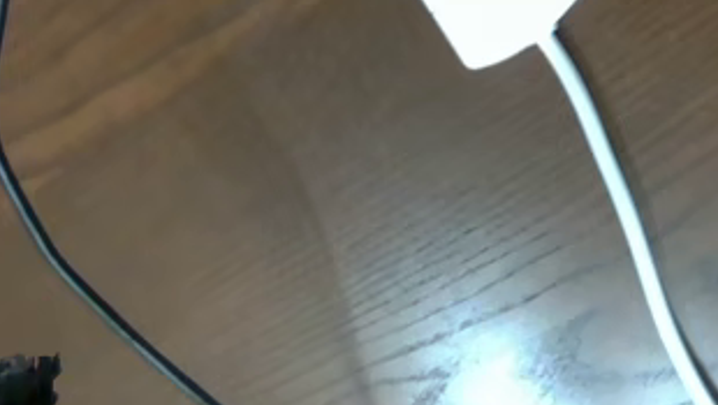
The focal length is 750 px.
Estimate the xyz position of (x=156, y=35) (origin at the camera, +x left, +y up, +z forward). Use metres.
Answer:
(0.094, 0.078, 0.349)

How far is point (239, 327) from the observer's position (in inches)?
14.95

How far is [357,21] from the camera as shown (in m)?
0.33

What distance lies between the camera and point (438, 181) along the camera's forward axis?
0.34m

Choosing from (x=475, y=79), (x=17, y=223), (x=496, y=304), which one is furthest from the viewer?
(x=17, y=223)

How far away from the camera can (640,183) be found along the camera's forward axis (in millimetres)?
315

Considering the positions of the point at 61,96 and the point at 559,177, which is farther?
the point at 61,96

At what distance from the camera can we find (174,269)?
0.38 m

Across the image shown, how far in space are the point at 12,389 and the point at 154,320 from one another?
1.008ft

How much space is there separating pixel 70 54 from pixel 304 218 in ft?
0.45

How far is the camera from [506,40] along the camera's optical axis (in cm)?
29.0

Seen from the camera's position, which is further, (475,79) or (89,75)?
(89,75)

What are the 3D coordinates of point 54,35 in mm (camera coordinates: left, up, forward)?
(146, 81, 362)

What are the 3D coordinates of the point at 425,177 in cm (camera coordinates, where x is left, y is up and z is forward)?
(-3.0, 1.2, 33.7)

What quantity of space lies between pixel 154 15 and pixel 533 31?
0.17 meters

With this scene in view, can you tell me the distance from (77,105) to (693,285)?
0.973 feet

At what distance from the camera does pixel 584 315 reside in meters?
0.34

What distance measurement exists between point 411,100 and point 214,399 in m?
0.18

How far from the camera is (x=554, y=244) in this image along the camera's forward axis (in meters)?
0.33

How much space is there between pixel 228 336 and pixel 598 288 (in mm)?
179

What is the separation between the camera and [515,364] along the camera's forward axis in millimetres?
351

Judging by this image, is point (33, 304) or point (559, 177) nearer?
point (559, 177)

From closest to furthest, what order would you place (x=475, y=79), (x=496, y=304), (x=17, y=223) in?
(x=475, y=79)
(x=496, y=304)
(x=17, y=223)
